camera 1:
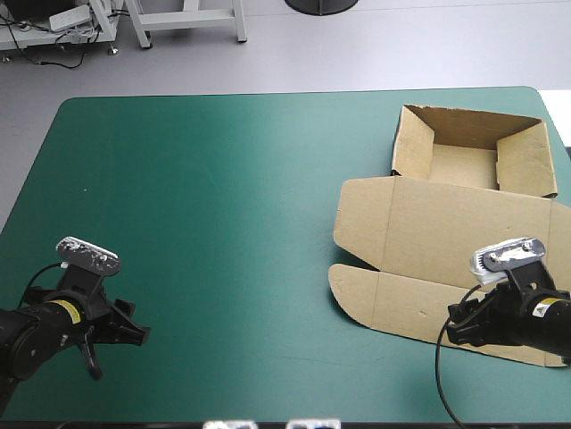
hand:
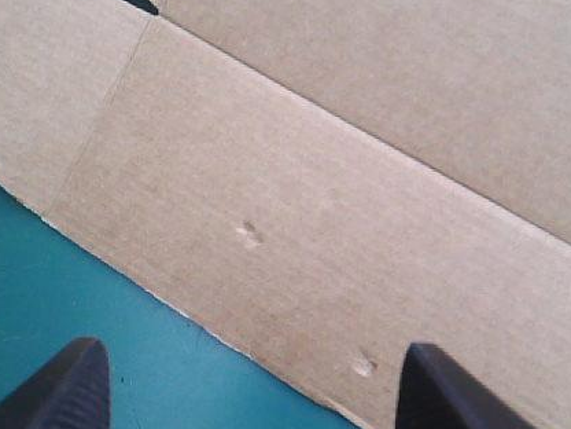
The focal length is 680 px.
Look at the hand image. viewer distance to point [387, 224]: 27.7 cm
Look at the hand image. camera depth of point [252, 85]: 28.7 cm
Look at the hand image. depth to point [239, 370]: 27.3 cm
